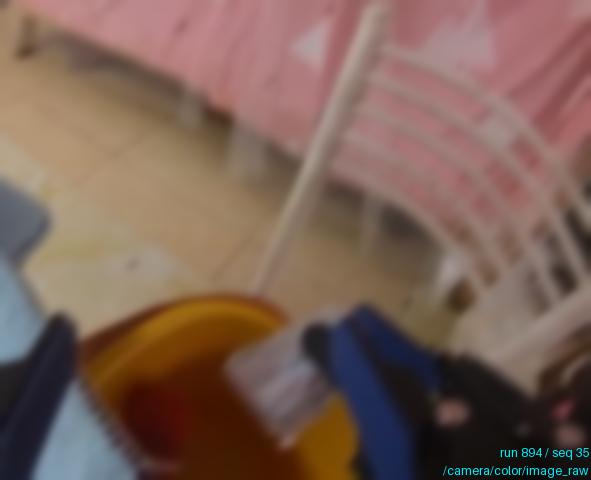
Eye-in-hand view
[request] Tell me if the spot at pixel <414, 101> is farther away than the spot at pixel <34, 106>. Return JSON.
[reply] {"value": false}
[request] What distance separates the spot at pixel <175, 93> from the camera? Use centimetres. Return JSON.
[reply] {"value_cm": 145}
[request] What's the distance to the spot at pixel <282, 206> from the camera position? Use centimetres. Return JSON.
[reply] {"value_cm": 139}
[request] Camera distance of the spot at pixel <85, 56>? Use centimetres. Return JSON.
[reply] {"value_cm": 151}
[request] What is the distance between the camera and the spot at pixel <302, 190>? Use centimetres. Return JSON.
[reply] {"value_cm": 53}
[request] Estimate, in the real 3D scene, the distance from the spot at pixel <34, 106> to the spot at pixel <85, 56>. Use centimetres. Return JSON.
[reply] {"value_cm": 33}
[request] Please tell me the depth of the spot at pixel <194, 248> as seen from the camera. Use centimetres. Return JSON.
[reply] {"value_cm": 120}
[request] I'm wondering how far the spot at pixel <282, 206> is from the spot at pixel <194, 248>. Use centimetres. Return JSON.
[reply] {"value_cm": 33}
